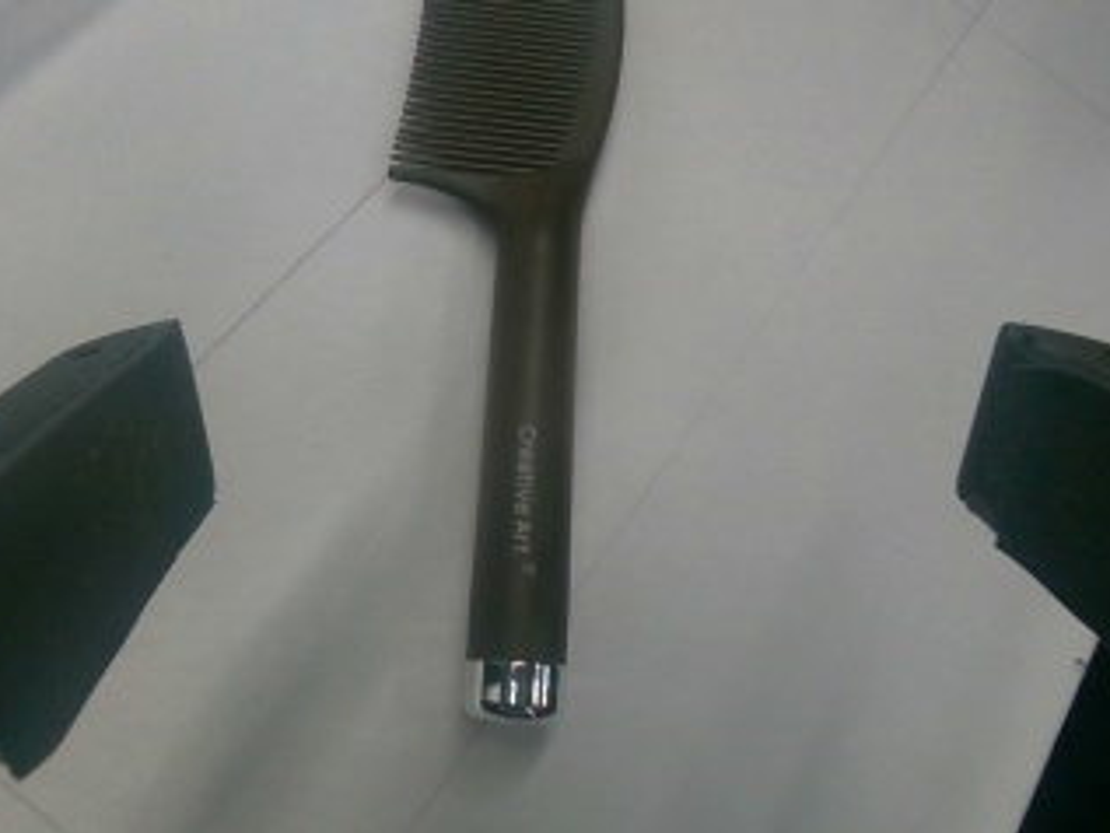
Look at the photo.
**Question:** I'd like the real length of the shiny metal end cap located at 512,687, please. Use centimetres.
**Answer:** Somewhere around 1.6cm.

**Question:** Any idea how wide the shiny metal end cap located at 512,687 is (centimetres)?
**Answer:** Best guess: 1.0cm.

**Question:** The shiny metal end cap located at 512,687 to the comb located at 512,89, how far (centimetres)?
**Answer:** They're about 13.7cm apart.

**Question:** Check which of the comb located at 512,89 and the shiny metal end cap located at 512,687 is farther from the camera.
**Answer:** My answer is the comb.

